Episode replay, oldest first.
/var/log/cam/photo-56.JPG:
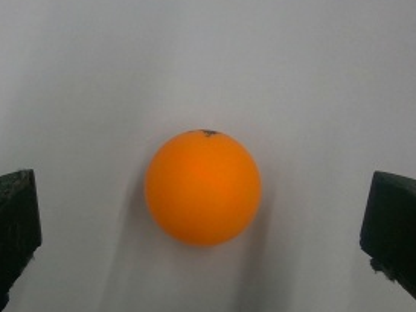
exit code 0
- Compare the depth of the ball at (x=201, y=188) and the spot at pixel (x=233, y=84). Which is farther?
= spot at pixel (x=233, y=84)
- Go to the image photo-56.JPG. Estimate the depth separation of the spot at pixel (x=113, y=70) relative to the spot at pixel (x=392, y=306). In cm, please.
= 2.7
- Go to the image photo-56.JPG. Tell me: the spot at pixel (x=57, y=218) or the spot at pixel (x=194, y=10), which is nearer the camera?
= spot at pixel (x=57, y=218)
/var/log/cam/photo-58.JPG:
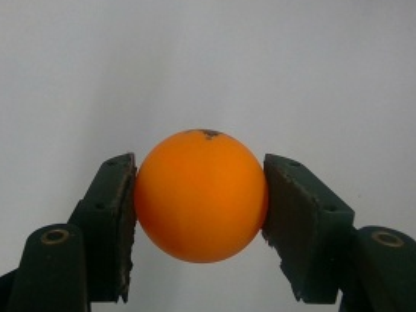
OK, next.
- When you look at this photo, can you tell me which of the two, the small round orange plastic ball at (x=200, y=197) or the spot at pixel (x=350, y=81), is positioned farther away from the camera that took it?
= spot at pixel (x=350, y=81)
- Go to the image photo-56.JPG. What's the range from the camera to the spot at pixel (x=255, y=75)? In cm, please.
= 15.7
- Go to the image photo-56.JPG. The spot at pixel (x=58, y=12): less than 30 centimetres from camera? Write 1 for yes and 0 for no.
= 1
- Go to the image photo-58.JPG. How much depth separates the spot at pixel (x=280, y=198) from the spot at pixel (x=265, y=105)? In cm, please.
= 18.0
